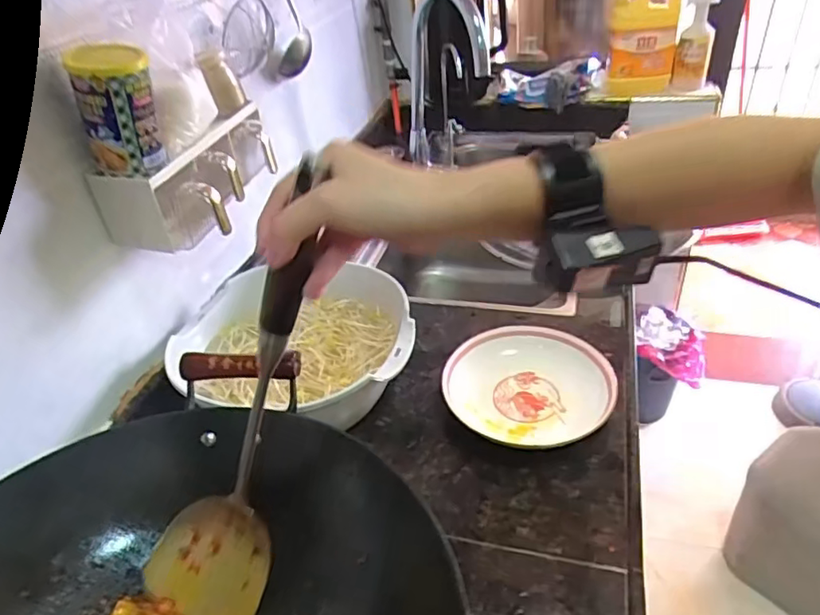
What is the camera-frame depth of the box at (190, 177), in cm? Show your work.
Opposite edges: (103, 225), (275, 151)
Actual span parallel to the image plane ≈ 23.6 cm
Span in the image = √((275 - 103)² + (225 - 151)²) = 187 px
Focal length ≈ 590 px
Depth = focal length × actual span / span in the image = 590 × 23.6 / 187 = 74.5 cm
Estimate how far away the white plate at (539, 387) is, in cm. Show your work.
Opposite edges: (440, 387), (617, 387)
Actual span parallel to the image plane ≈ 22.3 cm
Span in the image = 617 - 440 = 177 px
Depth = focal length × actual span / span in the image = 590 × 22.3 / 177 = 74.3 cm
